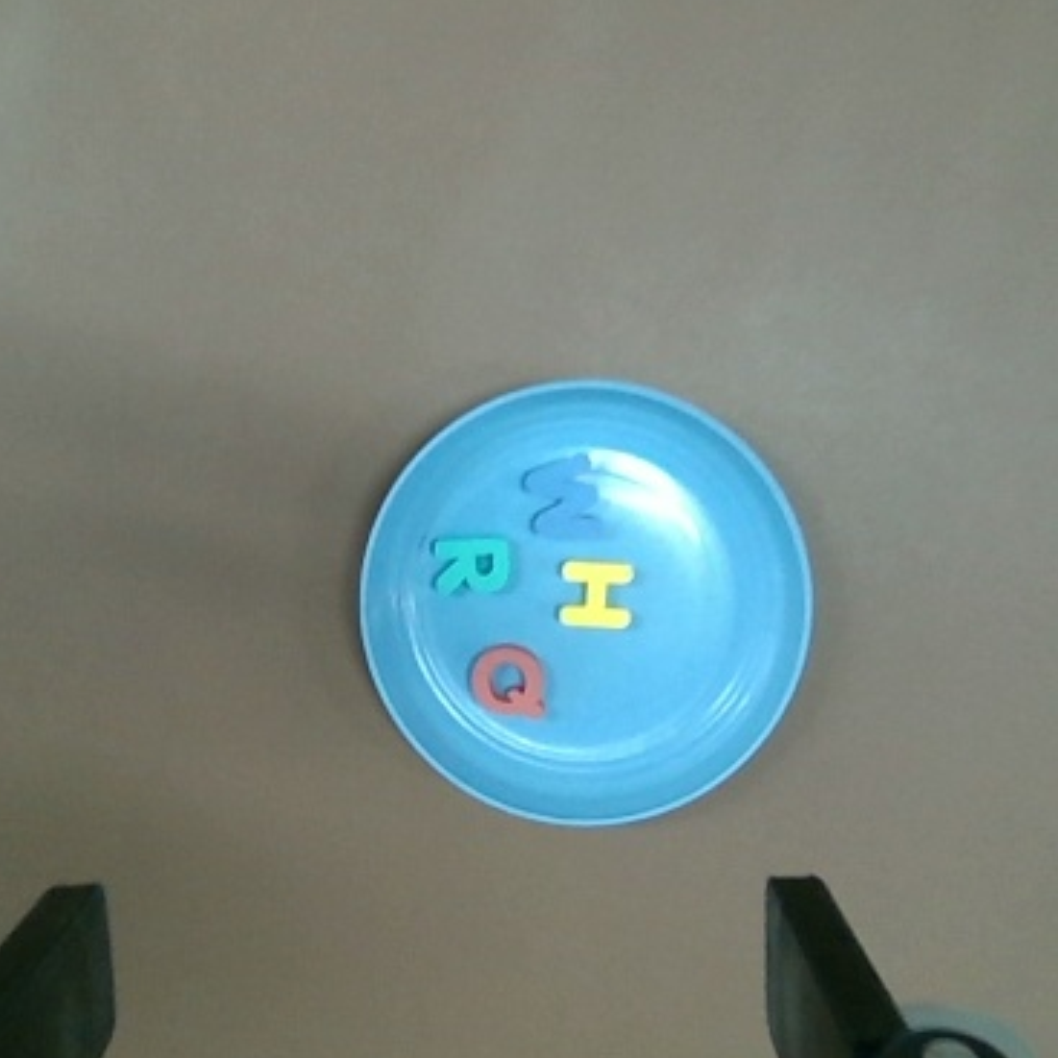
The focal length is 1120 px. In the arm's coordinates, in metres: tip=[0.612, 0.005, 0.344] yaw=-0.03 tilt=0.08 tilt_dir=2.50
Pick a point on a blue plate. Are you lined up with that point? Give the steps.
Blue plate: at (586, 583)
Going straight down, the gripper lands at: (535, 568)
Offset right in the image ≈ 0.022 m
Offset up in the image ≈ -0.007 m
Image right, in the arm's axes = (cos(yaw), sin(yaw)) = (cos(-0.03), sin(-0.03)) = (1.000, -0.030)
Image up, in the arm's axes = (-sin(yaw), cos(yaw)) = (0.030, 1.000)
Move = offset right × image right + offset up × image up = 0.022 × (1.000, -0.030) + (-0.007) × (0.030, 1.000) = (0.022, -0.008) m
Goal = tip + move = (0.612, 0.005) + (0.022, -0.008) = (0.634, -0.003) m
Distance to move = √(0.022² + (-0.008)²) = 0.023 m
Lined up (within 0.02 m)? 0.023 ≥ 0.02, so no
